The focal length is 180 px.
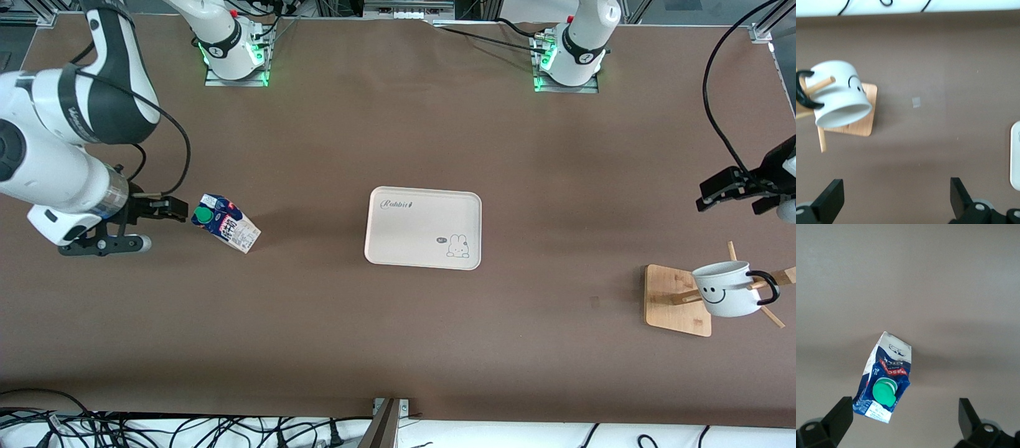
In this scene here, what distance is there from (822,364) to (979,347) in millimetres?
385

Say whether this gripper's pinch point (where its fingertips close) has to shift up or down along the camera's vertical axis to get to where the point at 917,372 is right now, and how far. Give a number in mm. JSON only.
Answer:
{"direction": "down", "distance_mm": 31}

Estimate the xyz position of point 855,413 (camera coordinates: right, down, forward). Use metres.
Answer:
(-0.138, 0.206, 0.484)

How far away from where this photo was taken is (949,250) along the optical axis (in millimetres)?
384

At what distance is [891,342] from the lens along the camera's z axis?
389 millimetres

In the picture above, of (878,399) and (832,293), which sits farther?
(832,293)

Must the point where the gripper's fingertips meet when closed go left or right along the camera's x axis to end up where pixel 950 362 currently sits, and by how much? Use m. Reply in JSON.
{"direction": "right", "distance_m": 0.106}

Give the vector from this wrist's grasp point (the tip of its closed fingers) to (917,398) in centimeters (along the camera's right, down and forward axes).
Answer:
(2.5, 10.3, 30.8)

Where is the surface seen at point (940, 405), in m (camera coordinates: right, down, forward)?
(0.087, 0.185, 0.477)

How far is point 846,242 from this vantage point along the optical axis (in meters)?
0.384

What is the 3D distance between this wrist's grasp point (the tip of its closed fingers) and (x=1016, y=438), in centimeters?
9.2

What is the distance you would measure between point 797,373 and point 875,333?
0.217 meters

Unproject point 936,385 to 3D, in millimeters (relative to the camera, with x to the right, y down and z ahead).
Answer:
(73, 127, 463)

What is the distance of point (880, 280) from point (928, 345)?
186 millimetres

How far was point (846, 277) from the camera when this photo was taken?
1.314ft

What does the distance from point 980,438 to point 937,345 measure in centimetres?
34.6

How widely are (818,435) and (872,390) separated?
0.502ft

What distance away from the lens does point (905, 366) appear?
1.027ft

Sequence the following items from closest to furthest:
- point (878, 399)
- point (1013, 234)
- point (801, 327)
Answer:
point (878, 399) < point (1013, 234) < point (801, 327)

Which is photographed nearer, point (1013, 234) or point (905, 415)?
point (1013, 234)

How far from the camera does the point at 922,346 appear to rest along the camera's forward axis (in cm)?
43.8

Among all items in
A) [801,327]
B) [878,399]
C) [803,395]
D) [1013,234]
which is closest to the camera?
[878,399]

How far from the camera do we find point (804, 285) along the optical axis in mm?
405

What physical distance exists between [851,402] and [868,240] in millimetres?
343

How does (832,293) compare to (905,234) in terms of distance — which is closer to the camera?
(905,234)

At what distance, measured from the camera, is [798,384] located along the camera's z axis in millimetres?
464

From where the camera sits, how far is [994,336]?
430 millimetres
